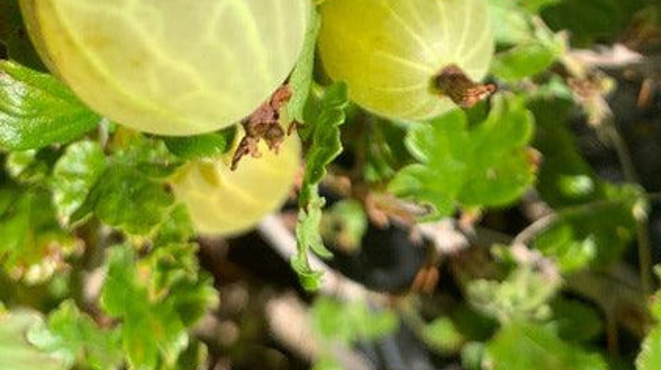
Estimate the distance that separates the green leaf at (x=314, y=174) and the brown blossom remnant at (x=263, y=127). Measure in cm. Digits only. 0.6
Range to the brown blossom remnant at (x=263, y=127) in cm? Digits only. 11.0
